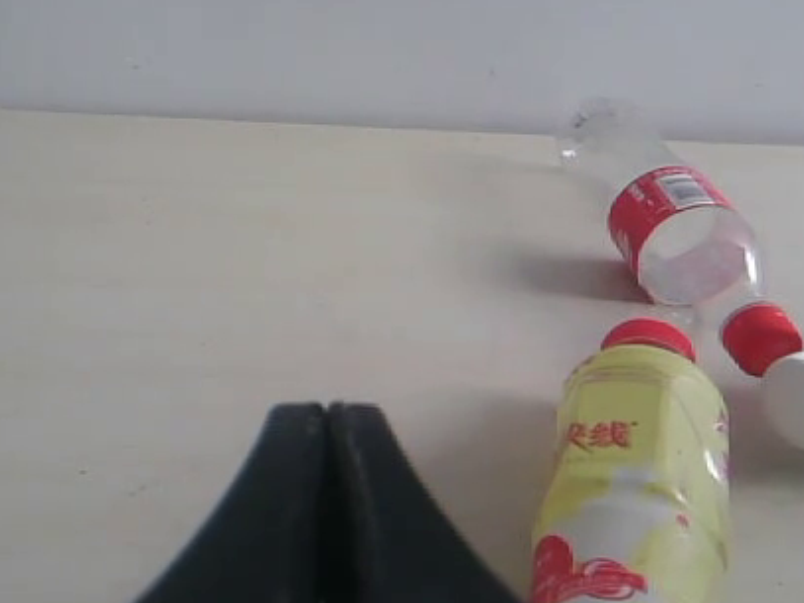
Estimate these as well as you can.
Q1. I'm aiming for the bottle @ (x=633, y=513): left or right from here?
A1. Right.

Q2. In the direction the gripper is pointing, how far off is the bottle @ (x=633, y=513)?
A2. 15.8 centimetres.

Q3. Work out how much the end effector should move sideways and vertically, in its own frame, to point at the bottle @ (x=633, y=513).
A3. Right by 9.6 centimetres, down by 12.5 centimetres.

